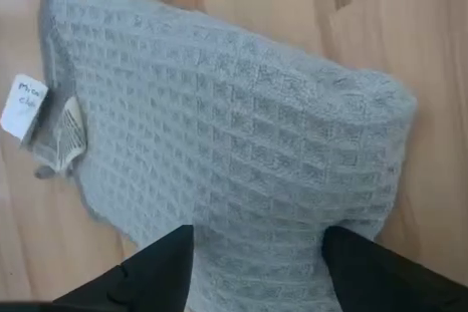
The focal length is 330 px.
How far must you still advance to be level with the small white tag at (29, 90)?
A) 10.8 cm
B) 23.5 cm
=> A) 10.8 cm
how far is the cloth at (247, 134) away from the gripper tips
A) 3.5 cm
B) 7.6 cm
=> A) 3.5 cm
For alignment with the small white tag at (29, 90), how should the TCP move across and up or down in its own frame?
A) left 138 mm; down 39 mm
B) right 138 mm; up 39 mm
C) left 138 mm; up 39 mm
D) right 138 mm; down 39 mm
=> C) left 138 mm; up 39 mm
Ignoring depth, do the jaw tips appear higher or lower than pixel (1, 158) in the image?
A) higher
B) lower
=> B) lower
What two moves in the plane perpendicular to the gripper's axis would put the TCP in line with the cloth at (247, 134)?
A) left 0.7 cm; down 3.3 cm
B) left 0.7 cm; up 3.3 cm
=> B) left 0.7 cm; up 3.3 cm
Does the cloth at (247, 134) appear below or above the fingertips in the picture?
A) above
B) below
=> A) above
